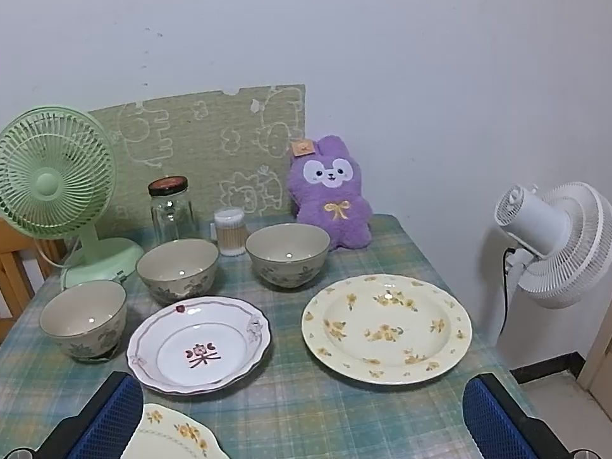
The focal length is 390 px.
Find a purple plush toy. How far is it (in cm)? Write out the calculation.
Location: (324, 181)
Opposite edges: (297, 204), (360, 187)
Size in pixels = sqrt((360 - 297)**2 + (204 - 187)**2) = 65 px
True size ~ 11.6 cm
Depth = focal length * true size / size in pixels = 390 * 11.6 / 65 = 69.6 cm
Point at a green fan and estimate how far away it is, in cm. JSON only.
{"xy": [50, 161], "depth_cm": 46.0}
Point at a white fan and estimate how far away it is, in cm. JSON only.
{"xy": [563, 229], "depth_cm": 66.6}
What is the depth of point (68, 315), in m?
0.456
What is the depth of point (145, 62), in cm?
61.6
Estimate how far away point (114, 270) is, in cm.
62.8
